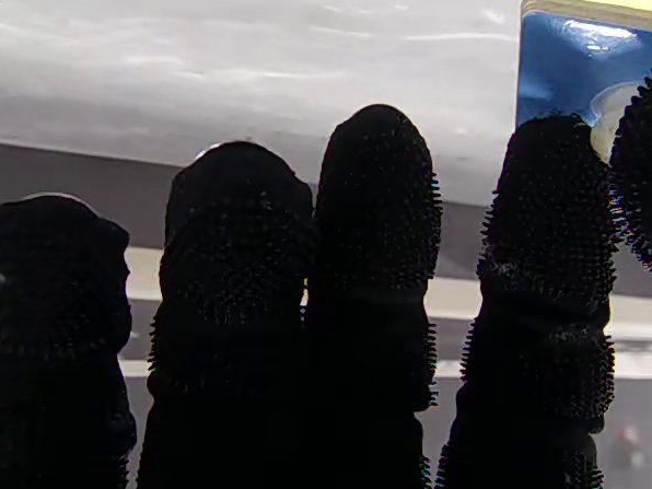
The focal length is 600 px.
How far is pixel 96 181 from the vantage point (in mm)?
434

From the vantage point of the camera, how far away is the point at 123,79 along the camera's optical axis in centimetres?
26.2

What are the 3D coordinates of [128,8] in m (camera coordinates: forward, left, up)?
(0.188, 0.064, 0.076)

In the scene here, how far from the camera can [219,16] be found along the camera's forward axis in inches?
7.53

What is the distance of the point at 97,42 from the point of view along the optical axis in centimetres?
21.7

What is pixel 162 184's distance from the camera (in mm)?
456

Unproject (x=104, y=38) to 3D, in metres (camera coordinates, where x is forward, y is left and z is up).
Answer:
(0.215, 0.081, 0.076)

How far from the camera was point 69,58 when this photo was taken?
0.238 meters

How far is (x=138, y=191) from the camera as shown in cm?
44.8

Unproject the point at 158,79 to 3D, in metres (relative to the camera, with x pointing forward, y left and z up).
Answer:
(0.260, 0.074, 0.073)

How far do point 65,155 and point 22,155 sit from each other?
0.027 meters

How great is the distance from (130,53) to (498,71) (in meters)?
0.145

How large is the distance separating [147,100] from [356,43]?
0.417 ft

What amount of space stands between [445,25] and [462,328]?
1.465 ft

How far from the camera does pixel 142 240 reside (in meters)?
0.453

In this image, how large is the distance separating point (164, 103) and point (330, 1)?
143 mm

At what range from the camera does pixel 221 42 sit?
21.3 cm

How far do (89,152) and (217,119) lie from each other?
15.0cm
